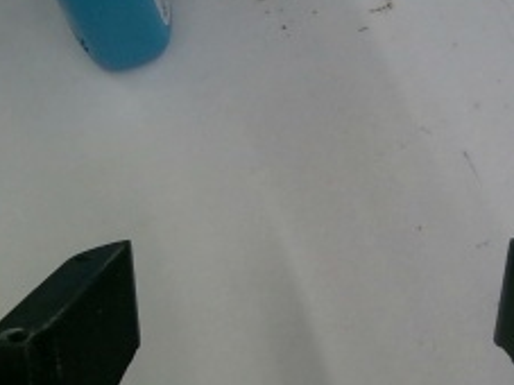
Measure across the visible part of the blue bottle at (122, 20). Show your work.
Actual size ≈ 4.5 cm
Edges: (69, 20), (168, 20)
Size in pixels = 168 - 69 = 99 px
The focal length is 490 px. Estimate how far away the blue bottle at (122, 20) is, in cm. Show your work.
Distance from the camera = focal length × actual size / size in pixels = 490 × 4.5 / 99 = 22.3 cm
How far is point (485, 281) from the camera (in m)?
0.217
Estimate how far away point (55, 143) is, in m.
0.243
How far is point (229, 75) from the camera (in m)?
0.250
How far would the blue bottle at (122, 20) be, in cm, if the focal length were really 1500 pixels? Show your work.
Distance from the camera = focal length × actual size / size in pixels = 1500 × 4.5 / 99 = 68.2 cm
